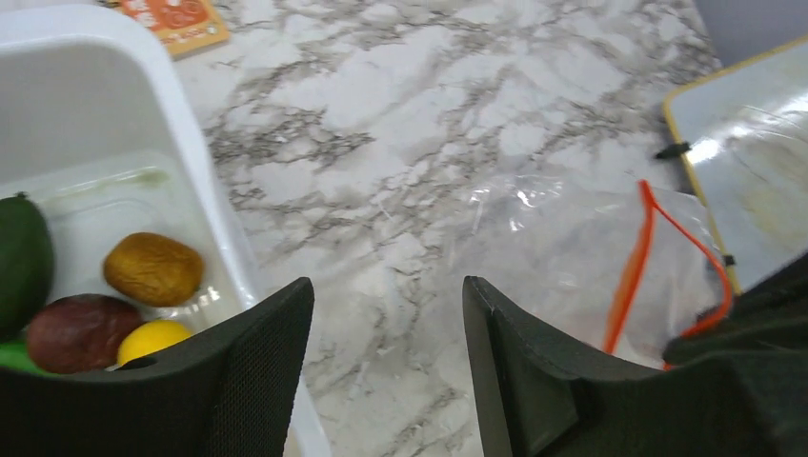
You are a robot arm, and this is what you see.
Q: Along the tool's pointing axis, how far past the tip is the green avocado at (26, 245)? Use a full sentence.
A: The forward distance from the fingertips along the gripper's axis to the green avocado at (26, 245) is 0.095 m.
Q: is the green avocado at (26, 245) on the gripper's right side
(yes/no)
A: no
